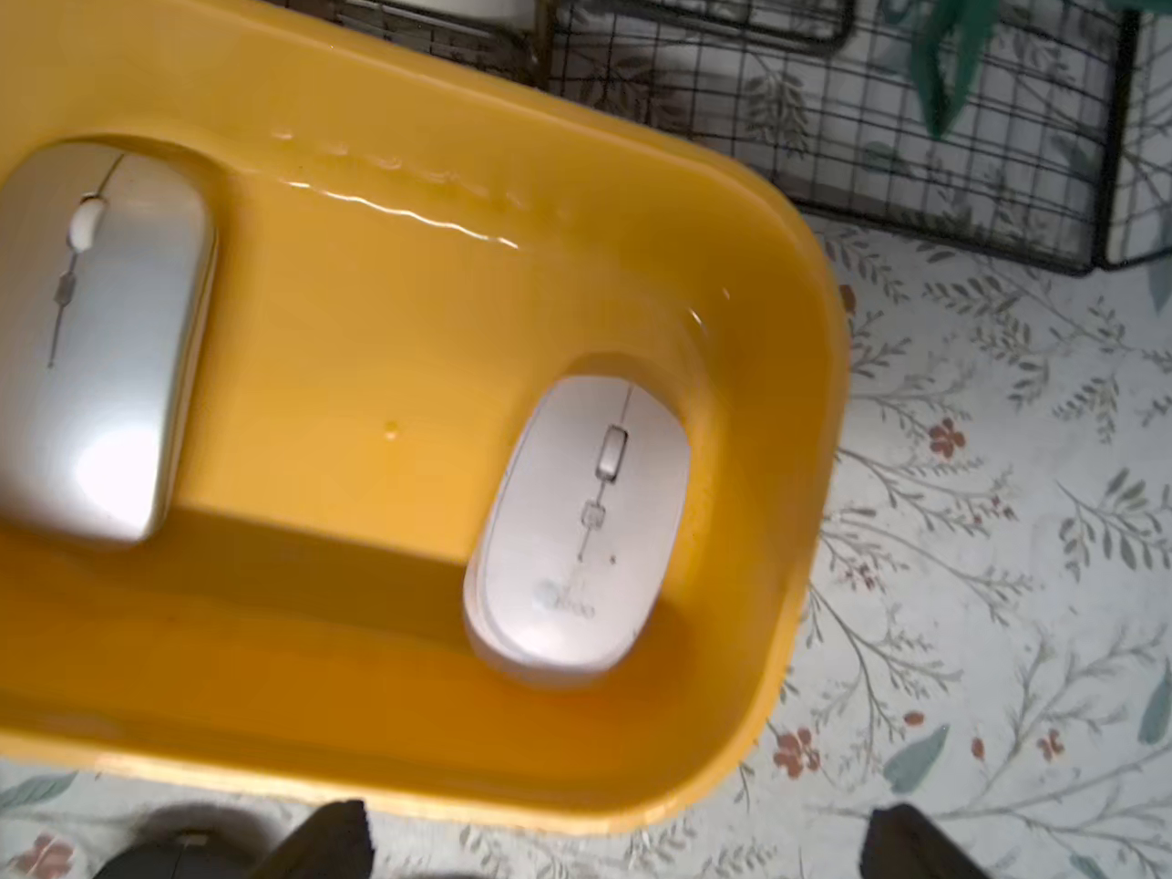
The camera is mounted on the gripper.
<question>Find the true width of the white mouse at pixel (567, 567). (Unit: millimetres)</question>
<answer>59 millimetres.</answer>
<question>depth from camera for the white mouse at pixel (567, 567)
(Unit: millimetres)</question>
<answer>196 millimetres.</answer>
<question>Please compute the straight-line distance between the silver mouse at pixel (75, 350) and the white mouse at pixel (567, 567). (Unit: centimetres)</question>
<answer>15 centimetres.</answer>
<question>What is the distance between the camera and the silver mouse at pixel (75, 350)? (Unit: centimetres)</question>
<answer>17 centimetres.</answer>
